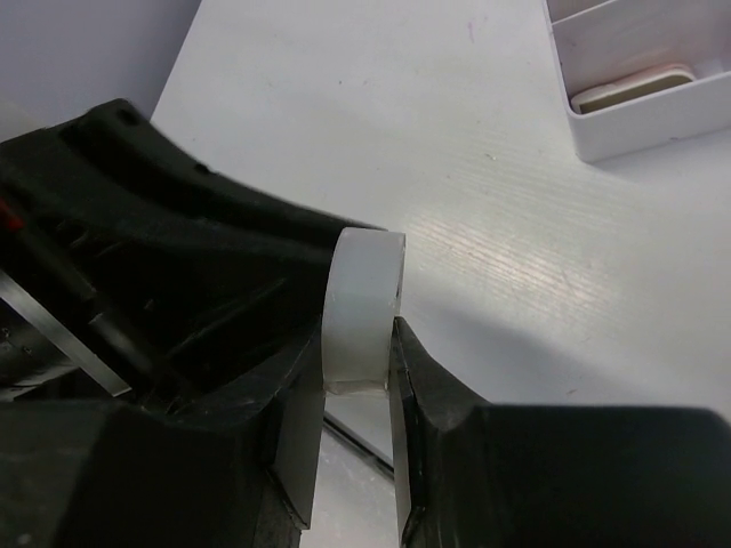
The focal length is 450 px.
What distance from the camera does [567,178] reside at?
310 millimetres

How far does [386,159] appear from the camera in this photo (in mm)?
381

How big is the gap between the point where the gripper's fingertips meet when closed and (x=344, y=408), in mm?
233

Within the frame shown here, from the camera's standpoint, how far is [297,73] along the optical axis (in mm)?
448

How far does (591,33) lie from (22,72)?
0.559 metres

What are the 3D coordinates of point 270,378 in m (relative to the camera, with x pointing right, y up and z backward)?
(-0.022, -0.022, -0.092)

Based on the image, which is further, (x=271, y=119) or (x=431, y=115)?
(x=271, y=119)

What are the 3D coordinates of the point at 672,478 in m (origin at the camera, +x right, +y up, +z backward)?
(0.020, -0.014, -0.030)

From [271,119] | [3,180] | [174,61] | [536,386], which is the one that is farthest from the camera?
[174,61]

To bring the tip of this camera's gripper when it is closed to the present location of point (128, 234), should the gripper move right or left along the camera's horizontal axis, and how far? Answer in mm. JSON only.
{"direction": "left", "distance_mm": 66}

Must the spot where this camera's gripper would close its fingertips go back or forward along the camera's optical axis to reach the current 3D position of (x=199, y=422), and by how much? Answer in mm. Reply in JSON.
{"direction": "back", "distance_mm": 86}

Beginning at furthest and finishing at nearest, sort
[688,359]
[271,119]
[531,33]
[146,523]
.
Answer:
1. [271,119]
2. [531,33]
3. [688,359]
4. [146,523]

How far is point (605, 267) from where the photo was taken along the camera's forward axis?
0.289 m

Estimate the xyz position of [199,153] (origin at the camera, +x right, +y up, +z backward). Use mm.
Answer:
(-197, 131, -498)

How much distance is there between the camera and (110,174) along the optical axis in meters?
0.161

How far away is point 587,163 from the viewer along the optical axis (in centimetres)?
30.5

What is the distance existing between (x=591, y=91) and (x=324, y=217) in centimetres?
21.1

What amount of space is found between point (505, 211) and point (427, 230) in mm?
61

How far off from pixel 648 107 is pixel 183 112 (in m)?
0.482

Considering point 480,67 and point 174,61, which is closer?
point 480,67

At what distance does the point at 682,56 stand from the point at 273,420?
12.43 inches

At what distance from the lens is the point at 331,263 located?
13.5 cm

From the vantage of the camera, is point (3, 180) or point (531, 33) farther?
point (531, 33)

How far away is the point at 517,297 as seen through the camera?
312mm

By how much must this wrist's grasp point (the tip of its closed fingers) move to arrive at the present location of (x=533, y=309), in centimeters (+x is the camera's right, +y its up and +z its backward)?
(11.4, -0.8, -15.7)

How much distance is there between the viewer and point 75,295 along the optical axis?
13.0 cm
